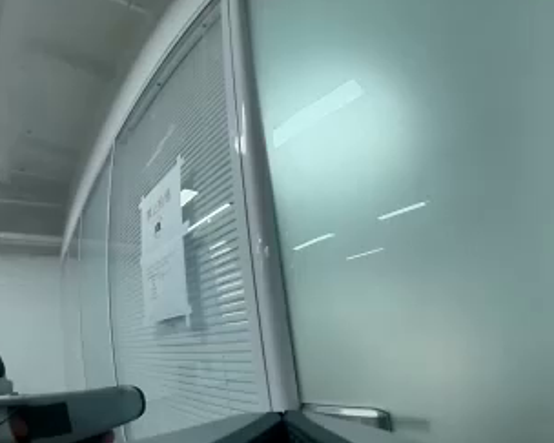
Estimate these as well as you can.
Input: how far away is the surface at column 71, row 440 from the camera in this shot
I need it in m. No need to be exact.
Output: 0.11 metres
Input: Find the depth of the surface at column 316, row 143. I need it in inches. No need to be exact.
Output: 20 inches
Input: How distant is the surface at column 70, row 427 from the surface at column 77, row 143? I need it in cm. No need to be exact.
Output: 306 centimetres
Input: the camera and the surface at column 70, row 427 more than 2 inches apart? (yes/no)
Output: Yes
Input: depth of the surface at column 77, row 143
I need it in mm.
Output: 2400 millimetres
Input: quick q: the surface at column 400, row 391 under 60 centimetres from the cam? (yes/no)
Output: Yes
